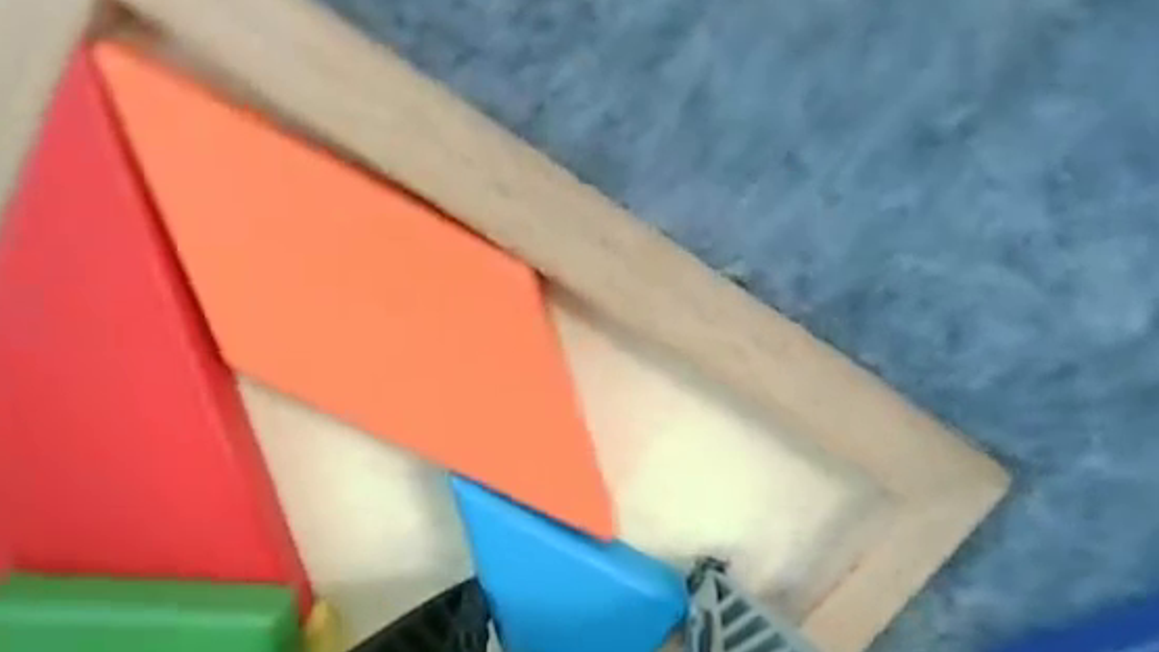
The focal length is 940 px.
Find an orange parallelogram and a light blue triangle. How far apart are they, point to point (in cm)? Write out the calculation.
Orange parallelogram: at (360, 306), depth ≈ 10.0 cm
Light blue triangle: at (577, 650), depth ≈ 11.7 cm
Difference in the image plane ≈ 4.7 cm
Depth difference = 11.7 - 10.0 = 1.7 cm
Straight-line distance = sqrt(difference in the image plane^2 + depth difference^2) = sqrt(4.7^2 + 1.7^2) = 5.0 cm
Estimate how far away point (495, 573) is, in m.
0.11
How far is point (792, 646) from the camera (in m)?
0.10
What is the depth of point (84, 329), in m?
0.10
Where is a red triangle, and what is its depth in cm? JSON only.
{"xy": [67, 475], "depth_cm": 10.8}
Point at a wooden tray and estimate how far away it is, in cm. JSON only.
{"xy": [775, 368], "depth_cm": 10.4}
